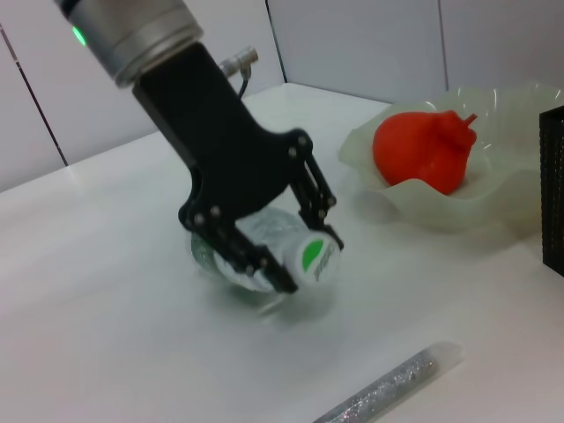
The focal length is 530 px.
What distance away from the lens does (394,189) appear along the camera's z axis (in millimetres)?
402

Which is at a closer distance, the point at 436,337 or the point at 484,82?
the point at 436,337

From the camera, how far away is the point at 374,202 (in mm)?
504

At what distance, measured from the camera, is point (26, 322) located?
18.25 inches

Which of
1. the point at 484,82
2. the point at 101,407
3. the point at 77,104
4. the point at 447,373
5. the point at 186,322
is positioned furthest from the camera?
the point at 77,104

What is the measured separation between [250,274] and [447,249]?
16.7 centimetres

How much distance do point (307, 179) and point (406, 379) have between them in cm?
13.5

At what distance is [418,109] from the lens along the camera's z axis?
1.788 feet

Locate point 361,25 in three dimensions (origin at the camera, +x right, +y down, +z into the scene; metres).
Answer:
(0.097, -0.247, 0.710)

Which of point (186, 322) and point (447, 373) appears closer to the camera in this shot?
point (447, 373)

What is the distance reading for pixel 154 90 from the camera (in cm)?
28.8

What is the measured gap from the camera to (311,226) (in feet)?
1.205

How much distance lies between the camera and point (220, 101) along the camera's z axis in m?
0.299

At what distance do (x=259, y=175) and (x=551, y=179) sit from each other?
0.589ft

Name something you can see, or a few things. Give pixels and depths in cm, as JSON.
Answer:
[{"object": "translucent pale green scalloped bowl", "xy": [493, 190], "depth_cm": 37.0}]

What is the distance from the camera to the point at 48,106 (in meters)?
0.805

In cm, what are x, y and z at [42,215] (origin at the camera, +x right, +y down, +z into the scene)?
(-30.7, 0.4, 67.3)

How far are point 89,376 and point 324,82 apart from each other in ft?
1.996
